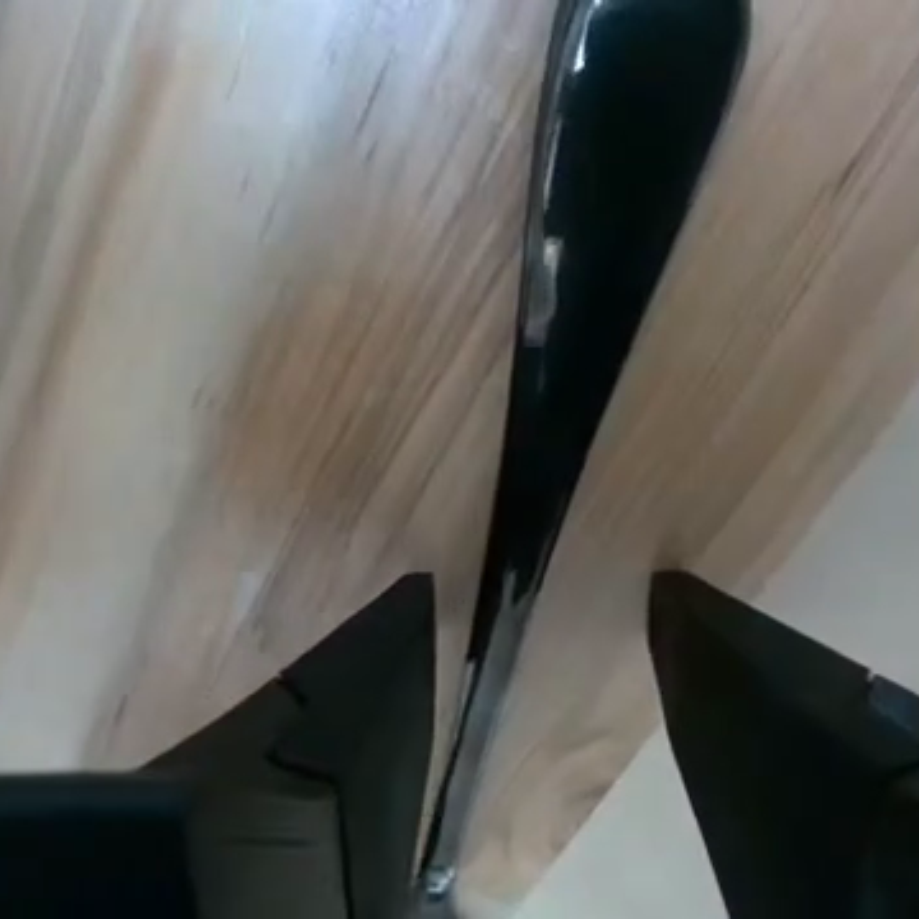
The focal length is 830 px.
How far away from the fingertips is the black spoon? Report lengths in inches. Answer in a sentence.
Distance is 2.6 inches.
